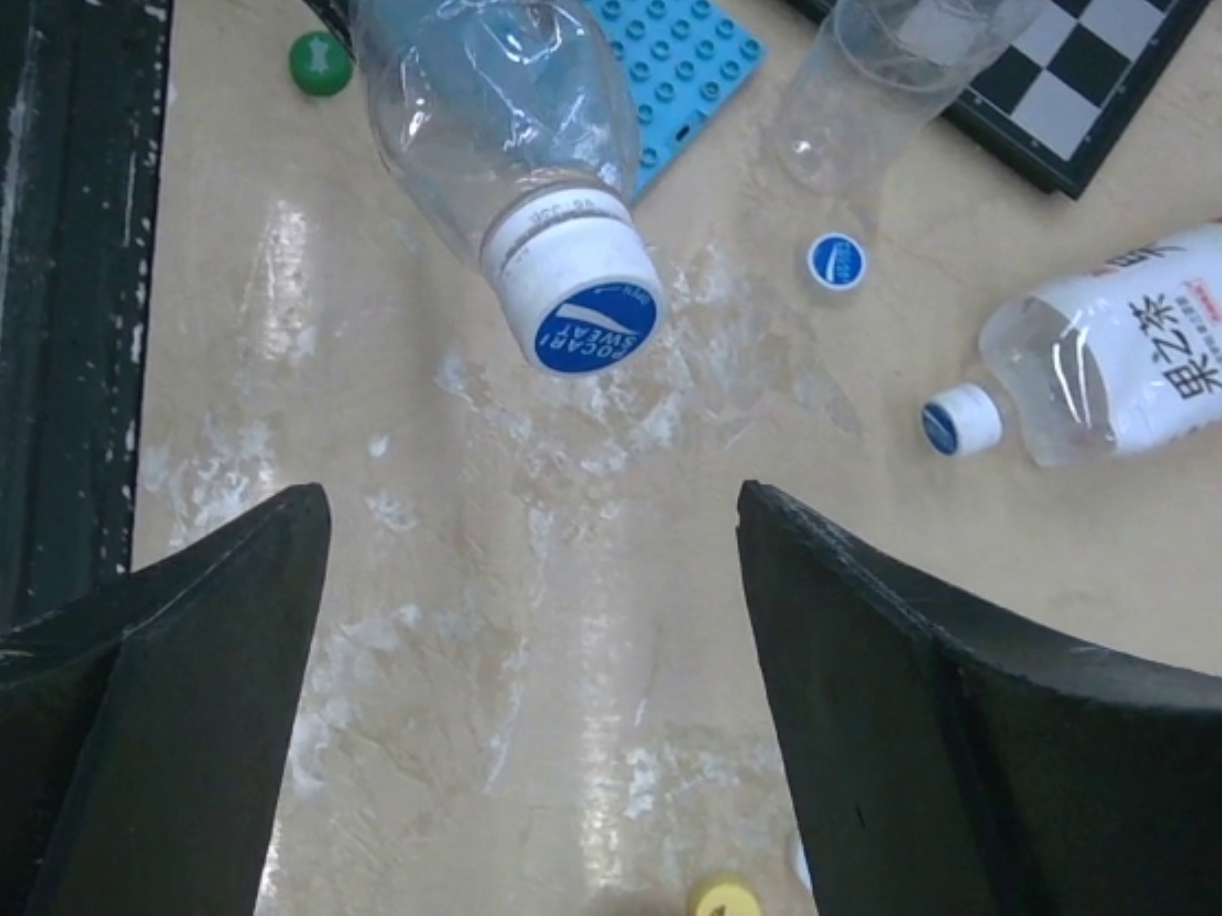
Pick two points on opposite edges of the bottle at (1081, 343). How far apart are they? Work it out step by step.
Actual span: about 7.9 cm
Opposite edges: (1056, 280), (1125, 454)
Span in the image = sqrt((1125 - 1056)^2 + (454 - 280)^2) = 187 px
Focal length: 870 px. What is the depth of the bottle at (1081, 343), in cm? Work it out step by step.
Depth = focal length * actual span / span in the image = 870 * 7.9 / 187 = 36.8 cm
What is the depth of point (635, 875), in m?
0.373
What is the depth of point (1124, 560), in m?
0.416
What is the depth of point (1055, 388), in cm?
37.6
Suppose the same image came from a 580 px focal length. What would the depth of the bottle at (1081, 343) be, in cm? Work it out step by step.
Depth = focal length * actual span / span in the image = 580 * 7.9 / 187 = 24.5 cm
